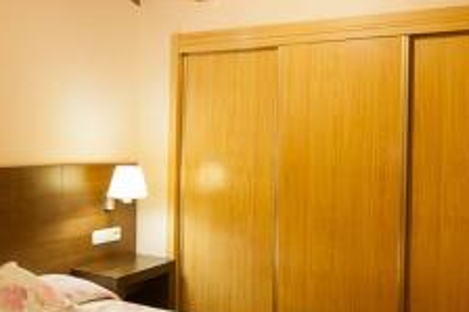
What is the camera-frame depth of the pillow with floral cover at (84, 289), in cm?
254.1
